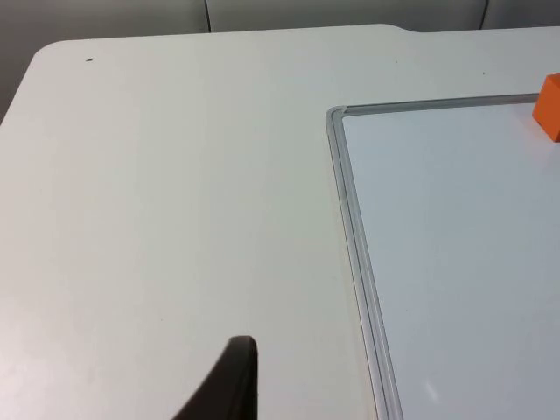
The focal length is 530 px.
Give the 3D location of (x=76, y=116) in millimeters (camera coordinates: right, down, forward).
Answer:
(-235, -117, 614)

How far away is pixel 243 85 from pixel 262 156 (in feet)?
0.446

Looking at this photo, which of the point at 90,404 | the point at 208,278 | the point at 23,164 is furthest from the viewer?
the point at 23,164

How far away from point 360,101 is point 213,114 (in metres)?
0.173

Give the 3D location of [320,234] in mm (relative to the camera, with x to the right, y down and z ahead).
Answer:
(34, 13, 490)

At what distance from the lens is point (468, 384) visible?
0.390m

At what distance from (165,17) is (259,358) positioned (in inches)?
22.82

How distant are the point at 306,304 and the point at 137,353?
0.136 m

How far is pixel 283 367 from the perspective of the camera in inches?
15.80

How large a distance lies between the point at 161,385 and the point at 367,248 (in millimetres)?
206

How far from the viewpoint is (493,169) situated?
537mm

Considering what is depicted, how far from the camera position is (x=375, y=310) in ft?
1.423

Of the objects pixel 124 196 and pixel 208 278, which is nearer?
pixel 208 278

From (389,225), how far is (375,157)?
0.095 m

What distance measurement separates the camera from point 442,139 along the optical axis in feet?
1.874

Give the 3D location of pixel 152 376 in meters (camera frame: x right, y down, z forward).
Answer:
(-0.096, 0.115, 0.395)

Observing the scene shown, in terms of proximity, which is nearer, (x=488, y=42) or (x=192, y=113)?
(x=192, y=113)

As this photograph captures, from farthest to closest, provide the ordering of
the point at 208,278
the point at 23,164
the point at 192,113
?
the point at 192,113 > the point at 23,164 > the point at 208,278

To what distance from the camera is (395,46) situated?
2.322ft

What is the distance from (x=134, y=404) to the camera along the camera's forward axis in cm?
38.1

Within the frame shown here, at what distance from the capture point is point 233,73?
2.216 ft

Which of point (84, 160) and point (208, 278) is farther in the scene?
point (84, 160)

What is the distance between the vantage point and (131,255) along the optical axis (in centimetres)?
47.4
